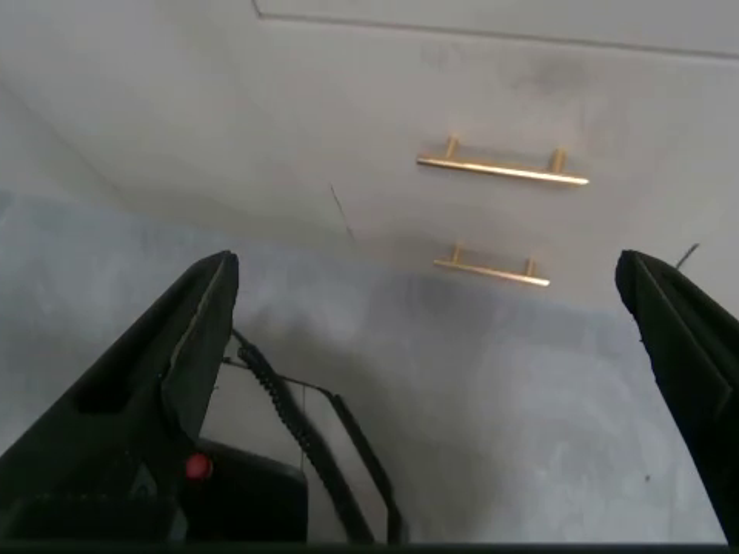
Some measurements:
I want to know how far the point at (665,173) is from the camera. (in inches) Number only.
16
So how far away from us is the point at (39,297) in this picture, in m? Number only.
0.99
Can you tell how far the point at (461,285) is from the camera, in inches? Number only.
33
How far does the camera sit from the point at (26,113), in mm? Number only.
658
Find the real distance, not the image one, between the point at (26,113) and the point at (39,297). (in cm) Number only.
45
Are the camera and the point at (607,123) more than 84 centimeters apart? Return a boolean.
False
